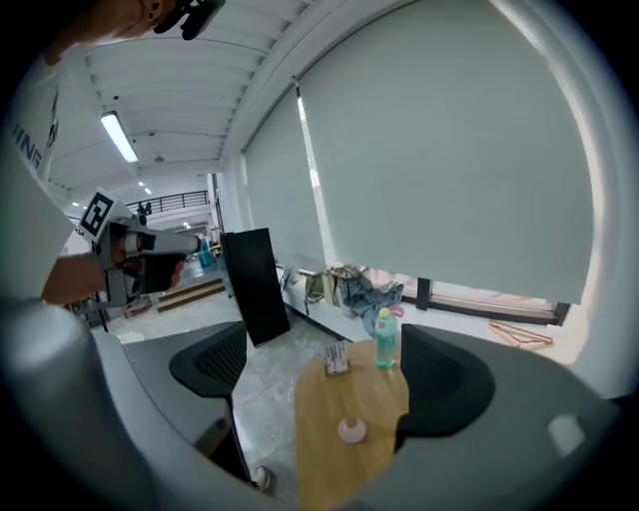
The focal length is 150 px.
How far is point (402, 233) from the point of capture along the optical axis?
83.0cm

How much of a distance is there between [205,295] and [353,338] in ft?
9.803

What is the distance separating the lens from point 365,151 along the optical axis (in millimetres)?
844

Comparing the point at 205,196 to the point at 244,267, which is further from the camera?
the point at 205,196

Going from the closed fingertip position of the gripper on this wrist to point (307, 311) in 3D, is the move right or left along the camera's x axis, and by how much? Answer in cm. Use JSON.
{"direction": "left", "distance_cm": 11.8}

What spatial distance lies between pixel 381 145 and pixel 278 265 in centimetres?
202.7

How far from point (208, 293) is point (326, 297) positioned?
276.6 centimetres

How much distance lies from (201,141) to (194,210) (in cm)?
595.2

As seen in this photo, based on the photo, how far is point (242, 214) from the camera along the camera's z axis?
2494 millimetres

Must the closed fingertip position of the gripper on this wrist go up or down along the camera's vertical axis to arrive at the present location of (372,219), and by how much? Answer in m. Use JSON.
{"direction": "up", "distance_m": 0.279}

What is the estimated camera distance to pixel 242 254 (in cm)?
112.5

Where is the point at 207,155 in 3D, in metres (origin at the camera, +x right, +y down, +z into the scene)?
(-2.496, -2.146, 2.470)

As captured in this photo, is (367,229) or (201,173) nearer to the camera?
(367,229)

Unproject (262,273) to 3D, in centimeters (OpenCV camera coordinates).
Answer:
(-51.1, 18.4, 124.6)

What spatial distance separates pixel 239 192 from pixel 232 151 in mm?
808

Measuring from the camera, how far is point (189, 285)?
260.2 cm

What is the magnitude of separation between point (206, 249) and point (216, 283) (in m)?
1.927

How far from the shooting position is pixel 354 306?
0.894 metres

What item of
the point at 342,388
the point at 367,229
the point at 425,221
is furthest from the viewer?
the point at 367,229

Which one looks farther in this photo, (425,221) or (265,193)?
(265,193)

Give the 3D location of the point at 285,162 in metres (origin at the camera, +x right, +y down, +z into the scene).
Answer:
(-0.399, -1.009, 1.496)

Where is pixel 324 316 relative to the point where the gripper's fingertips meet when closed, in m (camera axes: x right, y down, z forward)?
(0.042, 0.494, 1.111)

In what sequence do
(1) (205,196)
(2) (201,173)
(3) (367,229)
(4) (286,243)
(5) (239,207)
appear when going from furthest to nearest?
(1) (205,196) > (2) (201,173) > (5) (239,207) > (4) (286,243) > (3) (367,229)

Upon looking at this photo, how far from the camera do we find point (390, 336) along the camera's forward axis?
1.434ft

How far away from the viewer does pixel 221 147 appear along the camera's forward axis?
7.801 feet

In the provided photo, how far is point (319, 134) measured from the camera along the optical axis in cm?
107.0

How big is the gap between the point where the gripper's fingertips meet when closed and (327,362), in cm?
54.0
